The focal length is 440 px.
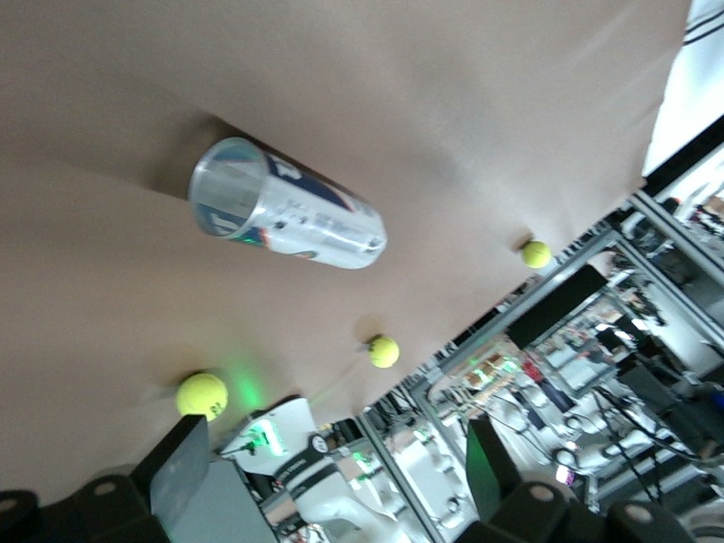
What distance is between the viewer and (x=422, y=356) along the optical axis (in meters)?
1.46

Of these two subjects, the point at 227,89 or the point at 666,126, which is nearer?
the point at 227,89

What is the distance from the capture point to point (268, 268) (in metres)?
0.51

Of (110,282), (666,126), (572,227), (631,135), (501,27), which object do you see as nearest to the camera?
(110,282)

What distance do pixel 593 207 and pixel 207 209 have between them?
45.45 inches

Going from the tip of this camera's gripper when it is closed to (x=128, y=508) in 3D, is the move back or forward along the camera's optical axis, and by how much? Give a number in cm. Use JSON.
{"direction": "back", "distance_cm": 6.9}

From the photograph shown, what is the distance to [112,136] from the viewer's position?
28.3 cm

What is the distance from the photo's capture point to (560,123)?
2.166 ft

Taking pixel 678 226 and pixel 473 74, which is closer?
pixel 473 74

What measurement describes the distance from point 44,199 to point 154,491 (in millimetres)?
259

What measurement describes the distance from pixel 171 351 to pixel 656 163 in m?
1.37

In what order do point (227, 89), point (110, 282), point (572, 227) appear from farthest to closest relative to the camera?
point (572, 227) > point (110, 282) > point (227, 89)

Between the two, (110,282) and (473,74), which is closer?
(110,282)

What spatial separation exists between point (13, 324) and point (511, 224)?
82.0 cm

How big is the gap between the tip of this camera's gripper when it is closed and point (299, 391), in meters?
0.83

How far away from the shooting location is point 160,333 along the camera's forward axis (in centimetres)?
48.7

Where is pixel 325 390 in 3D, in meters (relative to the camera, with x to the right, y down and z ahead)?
(-0.100, 0.285, 1.090)

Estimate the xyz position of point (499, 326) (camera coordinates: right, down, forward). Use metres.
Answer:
(0.630, 0.235, 2.063)

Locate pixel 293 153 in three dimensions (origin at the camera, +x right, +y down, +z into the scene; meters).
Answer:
(-0.064, -0.110, 0.390)

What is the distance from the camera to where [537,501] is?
0.328ft

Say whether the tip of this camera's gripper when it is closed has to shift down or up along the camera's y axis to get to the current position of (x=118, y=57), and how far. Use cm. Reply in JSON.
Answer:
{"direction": "up", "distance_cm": 18.8}

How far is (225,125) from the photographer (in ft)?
1.07

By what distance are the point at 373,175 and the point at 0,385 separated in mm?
417

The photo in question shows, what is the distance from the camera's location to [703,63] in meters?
0.82

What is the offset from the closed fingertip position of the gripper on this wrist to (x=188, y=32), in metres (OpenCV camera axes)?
(-0.096, -0.209, 0.096)

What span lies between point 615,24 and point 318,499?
91.6 cm

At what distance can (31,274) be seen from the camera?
32.9 centimetres
